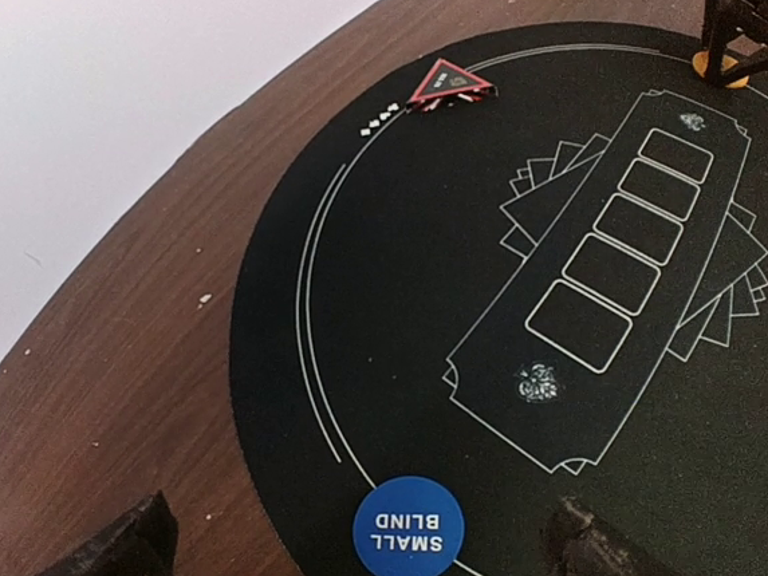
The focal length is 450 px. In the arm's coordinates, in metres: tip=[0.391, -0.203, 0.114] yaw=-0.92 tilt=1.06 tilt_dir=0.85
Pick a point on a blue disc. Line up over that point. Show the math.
Blue disc: at (409, 531)
Going straight down, the gripper lands at: (435, 544)
Offset right in the image ≈ -0.012 m
Offset up in the image ≈ 0.006 m
Image right, in the arm's axes = (cos(yaw), sin(yaw)) = (cos(-0.92), sin(-0.92)) = (0.606, -0.796)
Image up, in the arm's axes = (-sin(yaw), cos(yaw)) = (0.796, 0.606)
Move = offset right × image right + offset up × image up = -0.012 × (0.606, -0.796) + 0.006 × (0.796, 0.606) = (-0.002, 0.013) m
Goal = tip + move = (0.391, -0.203) + (-0.002, 0.013) = (0.389, -0.190) m
Length of the move = √((-0.002)² + 0.013²) = 0.013 m
Already lined up (within 0.02 m)? 0.013 < 0.02, so yes
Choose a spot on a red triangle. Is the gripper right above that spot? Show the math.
Red triangle: at (449, 82)
Going straight down, the gripper lands at: (435, 544)
Offset right in the image ≈ 0.044 m
Offset up in the image ≈ 0.299 m
Image right, in the arm's axes = (cos(yaw), sin(yaw)) = (cos(-0.92), sin(-0.92)) = (0.606, -0.796)
Image up, in the arm's axes = (-sin(yaw), cos(yaw)) = (0.796, 0.606)
Move = offset right × image right + offset up × image up = 0.044 × (0.606, -0.796) + 0.299 × (0.796, 0.606) = (0.265, 0.146) m
Goal = tip + move = (0.391, -0.203) + (0.265, 0.146) = (0.656, -0.057) m
Length of the move = √(0.265² + 0.146²) = 0.303 m
Lined up (within 0.02 m)? 0.303 ≥ 0.02, so no
